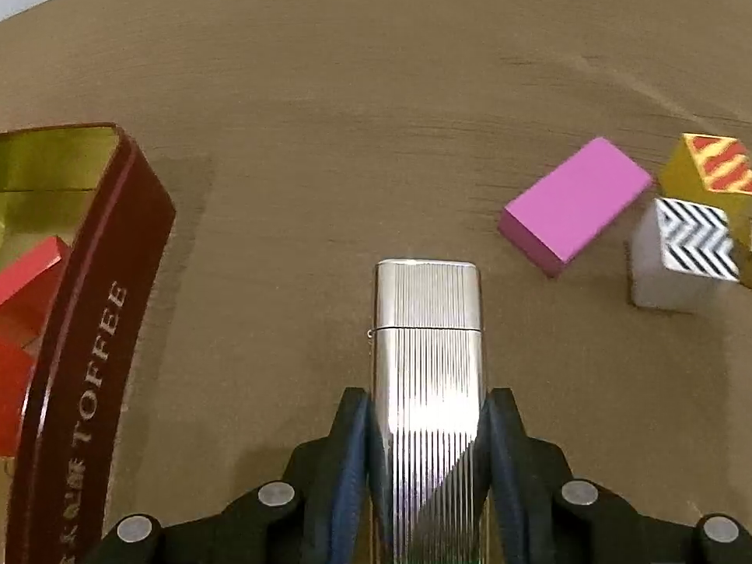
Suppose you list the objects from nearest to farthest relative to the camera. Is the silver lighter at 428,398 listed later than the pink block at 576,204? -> no
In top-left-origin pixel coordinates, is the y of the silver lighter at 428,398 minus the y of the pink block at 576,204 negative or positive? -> positive
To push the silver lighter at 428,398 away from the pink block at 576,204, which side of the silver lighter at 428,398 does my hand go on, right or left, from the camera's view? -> right
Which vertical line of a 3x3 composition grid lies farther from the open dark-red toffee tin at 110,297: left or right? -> right
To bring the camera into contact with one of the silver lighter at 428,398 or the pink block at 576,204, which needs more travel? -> the pink block
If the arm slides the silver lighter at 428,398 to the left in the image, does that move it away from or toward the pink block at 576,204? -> away from
